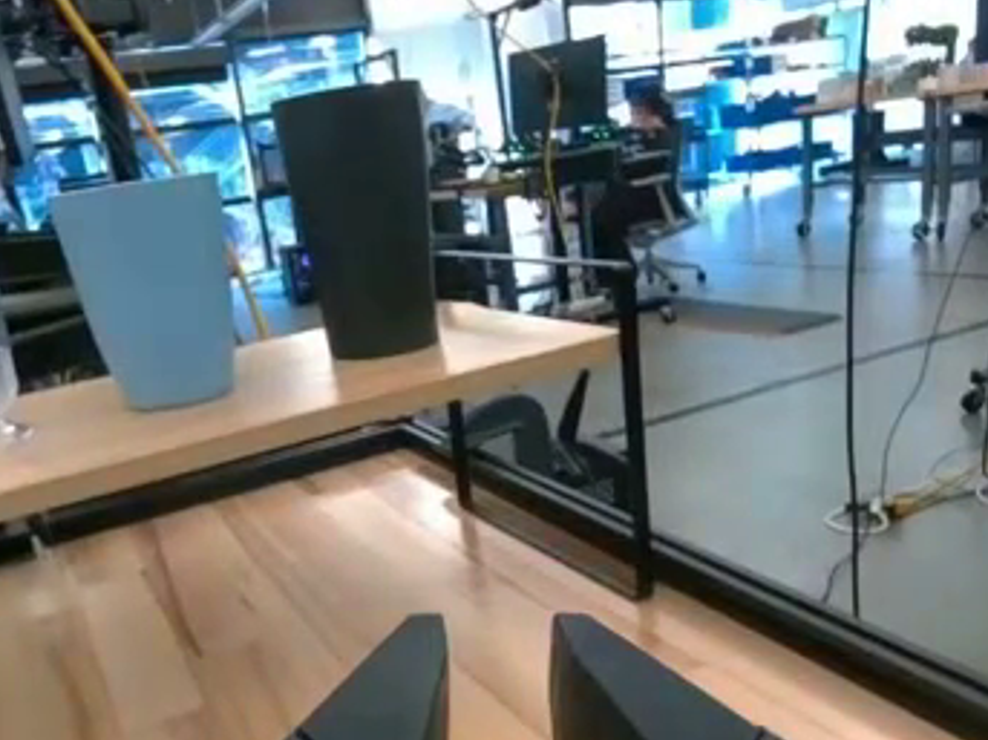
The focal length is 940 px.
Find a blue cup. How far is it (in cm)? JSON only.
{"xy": [136, 226], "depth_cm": 41.0}
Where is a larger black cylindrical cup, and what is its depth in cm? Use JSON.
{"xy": [349, 128], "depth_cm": 44.8}
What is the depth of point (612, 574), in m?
0.537
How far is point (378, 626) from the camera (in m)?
0.524
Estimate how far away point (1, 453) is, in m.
0.412
